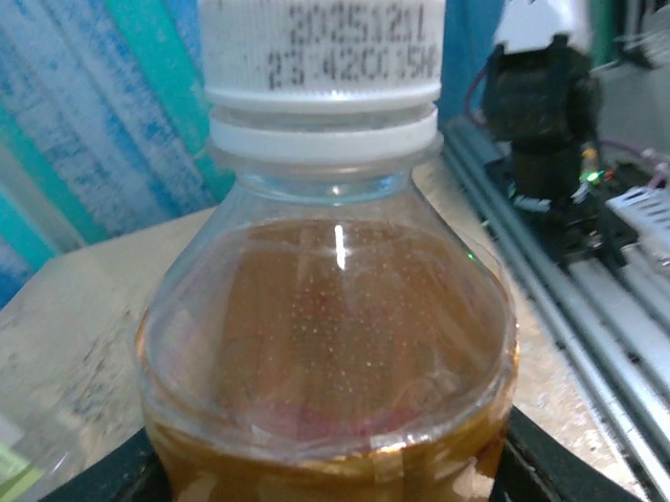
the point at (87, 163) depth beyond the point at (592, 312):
41.4cm
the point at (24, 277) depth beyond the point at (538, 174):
33.1cm
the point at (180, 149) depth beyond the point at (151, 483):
63.5cm
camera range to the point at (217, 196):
74.8cm
